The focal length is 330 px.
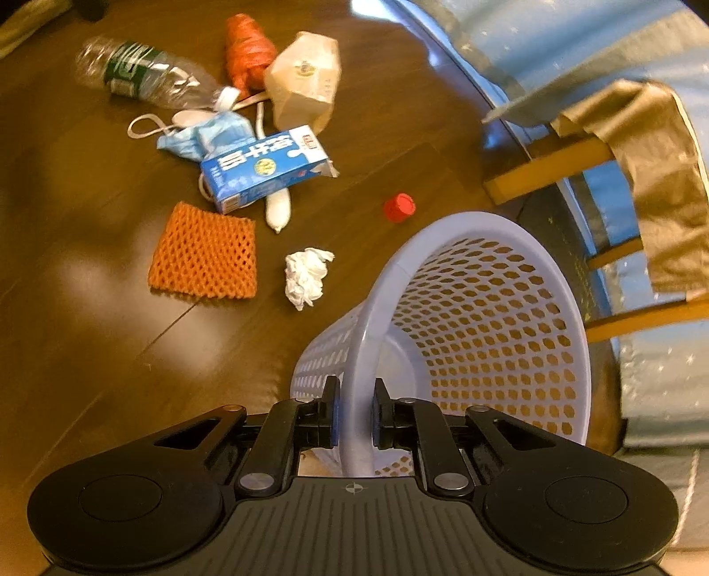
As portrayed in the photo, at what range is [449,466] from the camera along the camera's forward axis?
60mm

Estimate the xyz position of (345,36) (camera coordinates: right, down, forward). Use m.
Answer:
(-0.010, -0.495, 0.463)

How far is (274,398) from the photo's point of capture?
313mm

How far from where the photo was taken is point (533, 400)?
0.226 metres

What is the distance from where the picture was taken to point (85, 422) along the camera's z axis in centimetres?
21.3

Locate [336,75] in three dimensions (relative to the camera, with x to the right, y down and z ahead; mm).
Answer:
(-16, -254, 303)

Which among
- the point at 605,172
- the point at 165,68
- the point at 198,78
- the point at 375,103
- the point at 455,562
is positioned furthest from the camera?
the point at 605,172

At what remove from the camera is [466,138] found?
0.579 meters

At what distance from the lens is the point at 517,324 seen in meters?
0.224

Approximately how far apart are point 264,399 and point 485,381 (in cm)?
20.4

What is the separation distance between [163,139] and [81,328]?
204 mm

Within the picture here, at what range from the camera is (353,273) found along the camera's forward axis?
0.383m

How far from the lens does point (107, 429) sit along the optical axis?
0.731 ft

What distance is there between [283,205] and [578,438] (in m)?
0.342

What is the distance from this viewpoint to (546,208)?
0.708 meters

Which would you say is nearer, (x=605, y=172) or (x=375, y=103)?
(x=375, y=103)

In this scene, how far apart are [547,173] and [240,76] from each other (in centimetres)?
48.6

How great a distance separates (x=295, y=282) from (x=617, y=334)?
0.643 m

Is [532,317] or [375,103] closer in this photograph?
[532,317]

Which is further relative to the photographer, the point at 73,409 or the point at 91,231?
the point at 91,231

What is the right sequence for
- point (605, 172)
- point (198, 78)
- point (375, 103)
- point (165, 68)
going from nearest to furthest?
point (165, 68)
point (198, 78)
point (375, 103)
point (605, 172)

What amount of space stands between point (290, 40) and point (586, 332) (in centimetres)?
79.0

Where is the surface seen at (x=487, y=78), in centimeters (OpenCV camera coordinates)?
(33.4, -55.8, 62.7)
